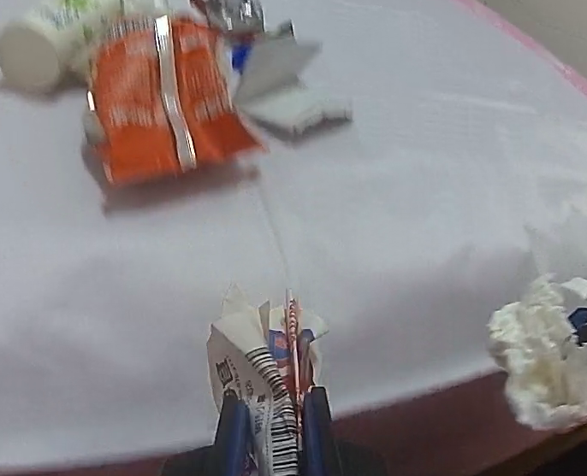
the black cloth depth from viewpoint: not found
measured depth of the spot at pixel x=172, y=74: 28.7 centimetres
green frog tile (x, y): not in this picture
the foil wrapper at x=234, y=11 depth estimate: 44.8 centimetres
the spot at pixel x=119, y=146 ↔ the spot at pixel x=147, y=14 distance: 18.6 centimetres
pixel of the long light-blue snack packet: not in frame
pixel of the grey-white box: x=289, y=84
